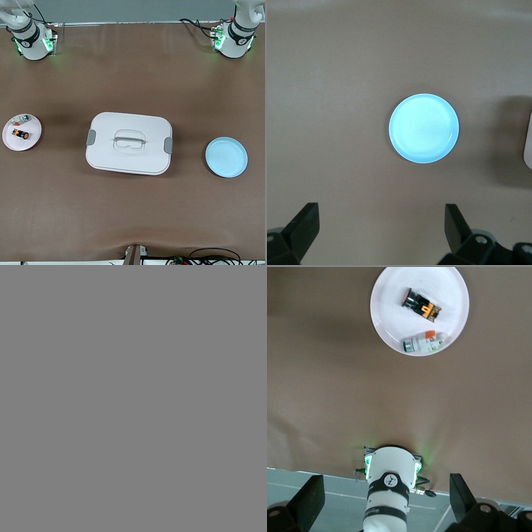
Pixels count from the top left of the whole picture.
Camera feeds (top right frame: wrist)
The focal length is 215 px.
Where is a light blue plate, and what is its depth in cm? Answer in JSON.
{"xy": [424, 128], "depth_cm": 58.4}
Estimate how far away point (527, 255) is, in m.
0.092
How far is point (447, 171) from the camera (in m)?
0.602
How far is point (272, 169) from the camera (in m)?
0.598
